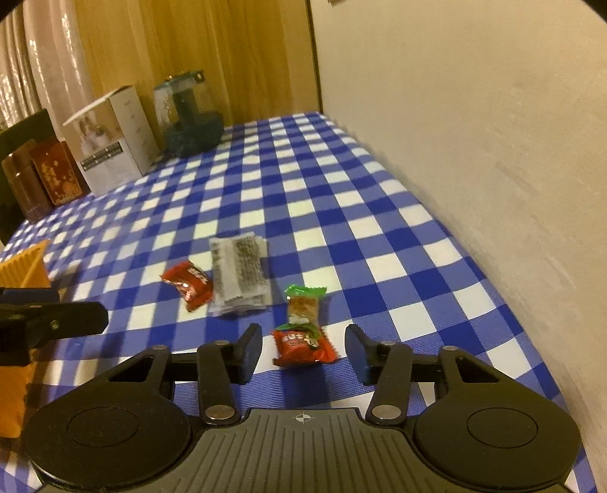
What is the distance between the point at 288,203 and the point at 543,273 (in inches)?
10.32

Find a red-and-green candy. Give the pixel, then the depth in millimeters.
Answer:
[304, 341], 172 millimeters

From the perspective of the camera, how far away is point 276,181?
1.183 feet

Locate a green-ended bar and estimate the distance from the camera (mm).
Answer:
(302, 305), 195 mm

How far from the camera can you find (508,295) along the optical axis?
0.179 metres

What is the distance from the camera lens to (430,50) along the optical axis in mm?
180

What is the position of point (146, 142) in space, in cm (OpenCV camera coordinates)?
(-33.0, -25.6, 50.1)

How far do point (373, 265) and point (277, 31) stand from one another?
0.545m

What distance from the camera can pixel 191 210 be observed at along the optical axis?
1.125 feet

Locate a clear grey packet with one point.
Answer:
(239, 279)

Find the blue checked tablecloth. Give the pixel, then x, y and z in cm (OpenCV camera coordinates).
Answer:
(342, 212), at (4.2, -5.2, 29.0)

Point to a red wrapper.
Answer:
(188, 286)

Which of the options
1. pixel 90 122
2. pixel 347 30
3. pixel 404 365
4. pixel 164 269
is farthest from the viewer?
pixel 90 122

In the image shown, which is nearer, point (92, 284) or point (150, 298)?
point (150, 298)

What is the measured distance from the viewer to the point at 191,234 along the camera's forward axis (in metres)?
0.302

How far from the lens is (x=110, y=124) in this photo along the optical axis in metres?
0.384

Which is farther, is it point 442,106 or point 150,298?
point 150,298

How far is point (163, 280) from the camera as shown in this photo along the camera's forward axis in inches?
9.22

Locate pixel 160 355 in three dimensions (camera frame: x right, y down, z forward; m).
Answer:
(-0.045, 0.029, 0.079)

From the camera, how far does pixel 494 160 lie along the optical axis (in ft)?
0.536

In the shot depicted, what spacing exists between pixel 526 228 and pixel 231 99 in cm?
59.8

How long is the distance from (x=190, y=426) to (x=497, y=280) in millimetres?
231
